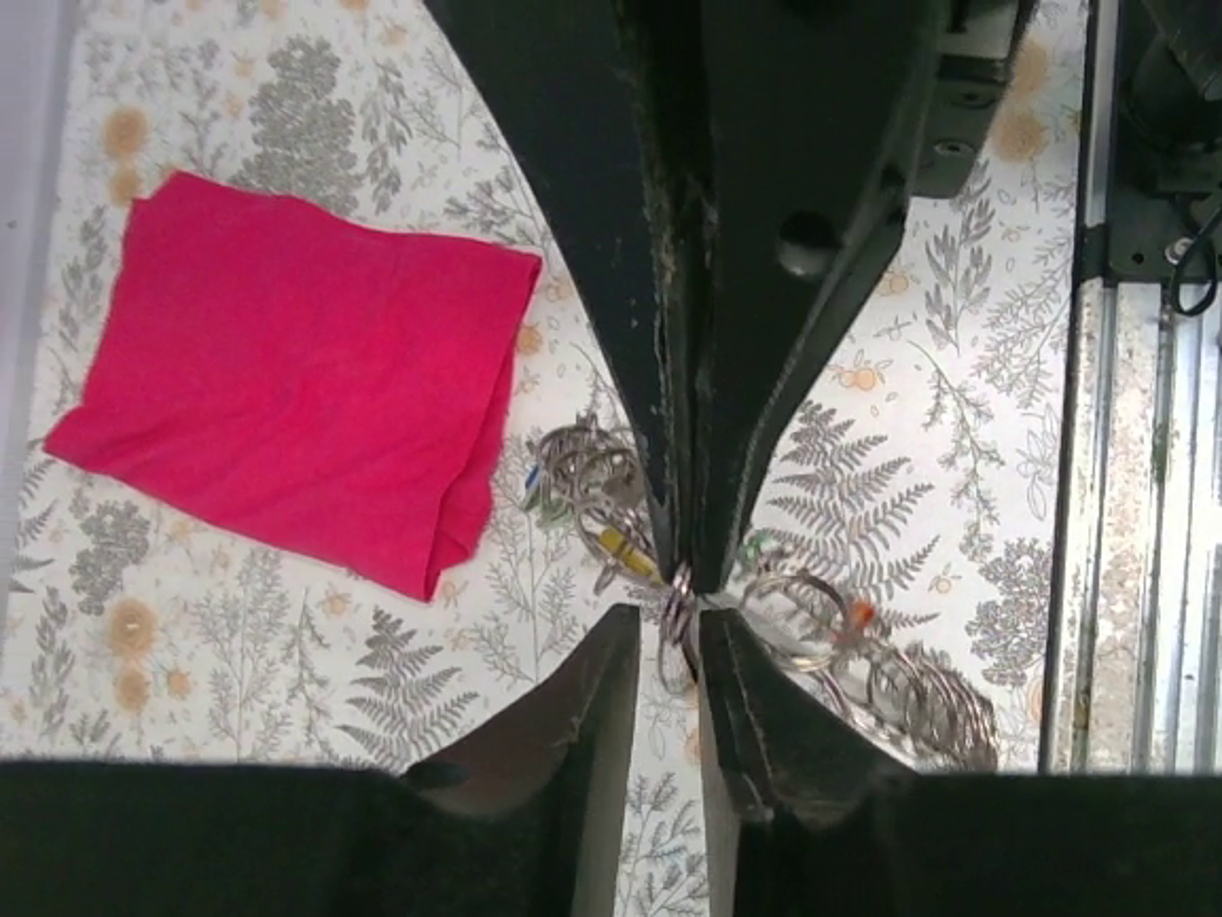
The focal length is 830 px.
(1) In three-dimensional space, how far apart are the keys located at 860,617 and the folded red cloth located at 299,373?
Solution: 15.1 inches.
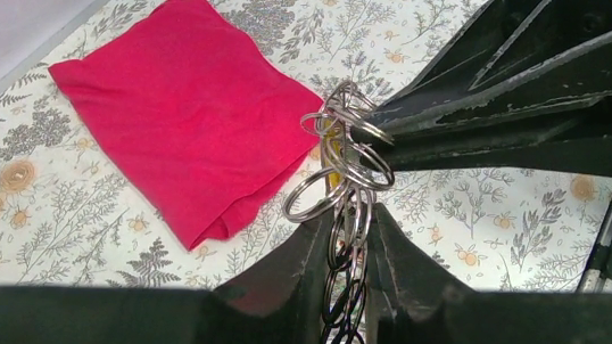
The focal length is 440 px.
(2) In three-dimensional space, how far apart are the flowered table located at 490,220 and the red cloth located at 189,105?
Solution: 14.8 inches.
